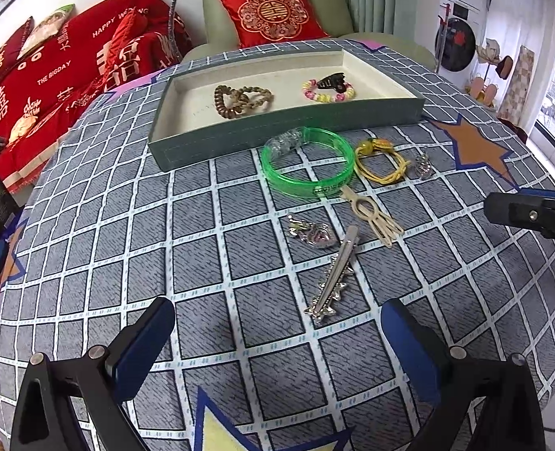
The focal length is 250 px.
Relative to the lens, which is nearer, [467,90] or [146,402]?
[146,402]

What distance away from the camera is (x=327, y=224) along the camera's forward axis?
16.7 cm

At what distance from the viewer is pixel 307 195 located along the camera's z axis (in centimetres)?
17.9

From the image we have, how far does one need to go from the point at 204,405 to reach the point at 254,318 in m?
0.06

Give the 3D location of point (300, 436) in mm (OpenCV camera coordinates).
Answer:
(12, 107, 91)

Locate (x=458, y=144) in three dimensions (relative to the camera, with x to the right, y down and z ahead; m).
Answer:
(0.208, -0.094, 0.218)

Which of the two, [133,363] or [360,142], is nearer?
[133,363]

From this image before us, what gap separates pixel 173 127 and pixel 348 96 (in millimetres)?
212

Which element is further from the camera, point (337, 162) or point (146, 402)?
point (337, 162)

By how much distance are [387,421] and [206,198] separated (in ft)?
0.64

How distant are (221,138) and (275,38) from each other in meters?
0.96

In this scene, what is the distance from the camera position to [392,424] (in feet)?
0.29

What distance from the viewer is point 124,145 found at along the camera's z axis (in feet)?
0.85

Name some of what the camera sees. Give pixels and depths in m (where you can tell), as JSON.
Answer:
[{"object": "silver hair clip", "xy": [335, 279], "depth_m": 0.136}, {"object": "yellow cord bracelet", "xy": [381, 158]}, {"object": "heart pendant", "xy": [313, 233], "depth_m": 0.159}, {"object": "red sofa", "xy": [54, 74]}, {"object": "pink-yellow bead bracelet", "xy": [329, 92]}, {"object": "brown bead bracelet", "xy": [242, 99]}]

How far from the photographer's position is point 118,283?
15.0cm

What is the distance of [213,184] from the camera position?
197 mm

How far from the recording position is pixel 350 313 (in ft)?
0.42

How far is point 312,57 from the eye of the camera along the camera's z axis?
339 mm
